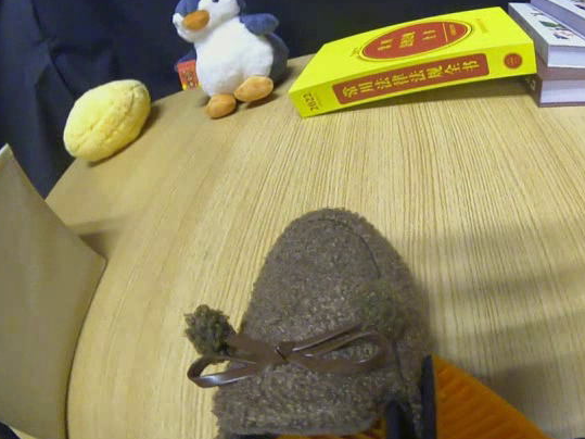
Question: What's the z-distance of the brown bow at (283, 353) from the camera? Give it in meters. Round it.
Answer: 0.13 meters

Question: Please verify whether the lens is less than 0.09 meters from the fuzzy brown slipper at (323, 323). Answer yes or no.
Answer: no

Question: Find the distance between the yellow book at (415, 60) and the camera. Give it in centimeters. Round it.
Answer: 30 centimeters

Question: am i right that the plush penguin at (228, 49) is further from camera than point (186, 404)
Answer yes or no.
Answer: yes

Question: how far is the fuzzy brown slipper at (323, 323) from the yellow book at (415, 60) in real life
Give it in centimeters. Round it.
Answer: 30 centimeters

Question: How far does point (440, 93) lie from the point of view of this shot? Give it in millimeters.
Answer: 338 millimeters

